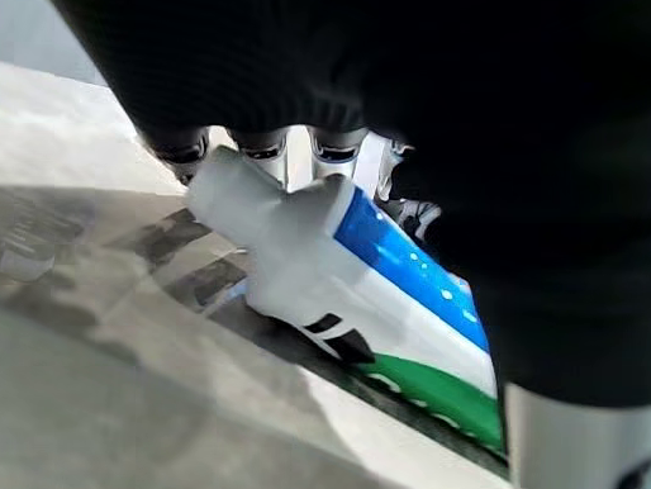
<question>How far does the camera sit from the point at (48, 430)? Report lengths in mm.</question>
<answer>81 mm.</answer>
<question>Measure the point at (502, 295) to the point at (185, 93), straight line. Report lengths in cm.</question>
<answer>7.2 cm.</answer>
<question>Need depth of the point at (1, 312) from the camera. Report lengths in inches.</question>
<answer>3.6 in.</answer>
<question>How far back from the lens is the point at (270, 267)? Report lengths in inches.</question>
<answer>5.2 in.</answer>
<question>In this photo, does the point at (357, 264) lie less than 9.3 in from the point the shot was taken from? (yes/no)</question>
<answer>Yes.</answer>
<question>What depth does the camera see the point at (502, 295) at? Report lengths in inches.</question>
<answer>2.4 in.</answer>
